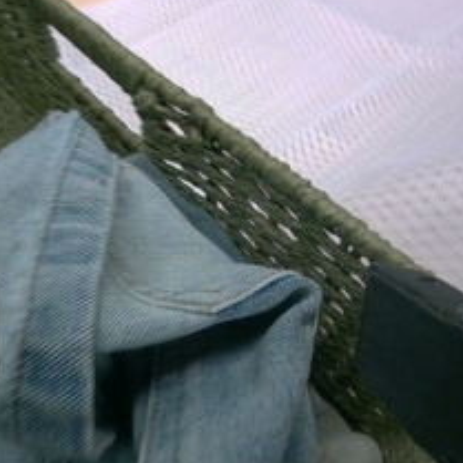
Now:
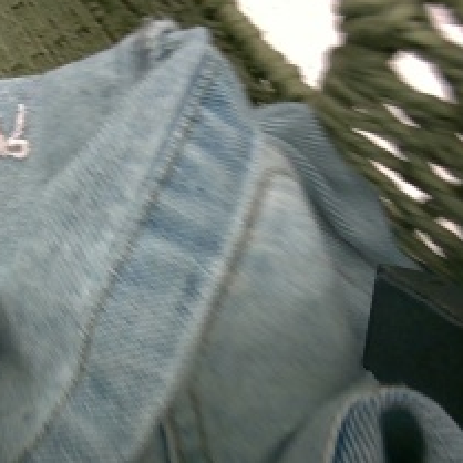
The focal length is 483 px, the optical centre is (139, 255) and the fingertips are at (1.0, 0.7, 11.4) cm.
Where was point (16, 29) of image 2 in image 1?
out of view
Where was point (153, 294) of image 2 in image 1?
[71, 247]
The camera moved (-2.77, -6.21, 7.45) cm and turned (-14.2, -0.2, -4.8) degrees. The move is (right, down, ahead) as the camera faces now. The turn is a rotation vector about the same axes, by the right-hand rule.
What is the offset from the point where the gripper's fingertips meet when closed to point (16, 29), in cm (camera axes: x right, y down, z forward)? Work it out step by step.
In image 1: out of view, so can't triangulate
Estimated depth ≈ 21.7 cm
Right of the camera = (x - centre x) × depth / focal length = (16 - 139) × 21.7 / 483 = -5.5 cm
Down from the camera = (y - centre y) × depth / focal length = (29 - 255) × 21.7 / 483 = -10.2 cm
Offset = (right, down, depth) - fingertips = (-5.5, -10.2, 21.7) - (1.0, 0.7, 11.4) = (-6.5, -10.9, 10.3) cm
Would the fingertips close on that exact spot? no
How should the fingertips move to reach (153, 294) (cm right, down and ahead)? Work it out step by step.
In image 1: (71, 247)
Lens distortion: small
Corrected for the turn = (71, 247) rotated by (14.2, 0.2, 4.8) degrees = (76, 118)
Disparity in y = 118 - 294 = -176 px
Pixels from centre = 118 - 255 = -137 px
Depth = (focal length × move down - pixels from centre × move ahead) / disparity = (483 × (-6.21) - (-137) × 7.45) / (-176) = (-2999.43 - (-1020.65)) / (-176) = -1978.78 / (-176) = 11.2 cm
Right of the camera = (x - centre x) × depth / focal length = (153 - 139) × 11.2 / 483 = 0.3 cm
Down from the camera = (y - centre y) × depth / focal length = (294 - 255) × 11.2 / 483 = 0.9 cm
Offset = (right, down, depth) - fingertips = (0.3, 0.9, 11.2) - (1.0, 0.7, 11.4) = (-0.7, 0.2, -0.2) cm
Would the fingertips close on that exact spot? yes
